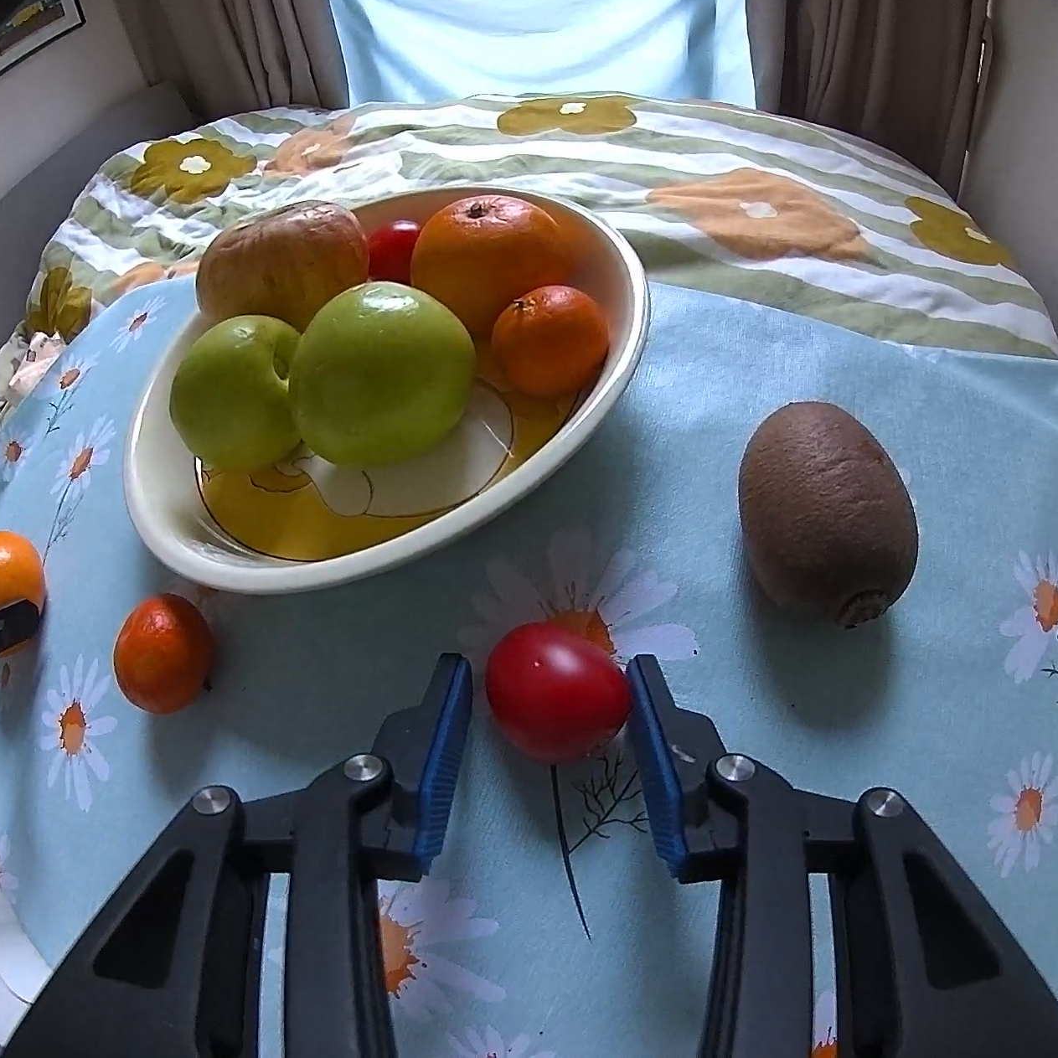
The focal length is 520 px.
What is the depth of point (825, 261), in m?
0.463
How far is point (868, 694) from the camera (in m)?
0.117
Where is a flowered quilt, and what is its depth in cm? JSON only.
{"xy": [710, 162], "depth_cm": 58.9}
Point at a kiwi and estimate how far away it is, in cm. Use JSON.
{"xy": [828, 514], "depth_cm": 10.8}
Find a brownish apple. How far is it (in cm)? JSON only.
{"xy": [283, 255], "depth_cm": 13.9}
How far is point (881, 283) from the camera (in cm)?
44.0
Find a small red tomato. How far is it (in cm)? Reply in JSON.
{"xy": [555, 703], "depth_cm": 10.6}
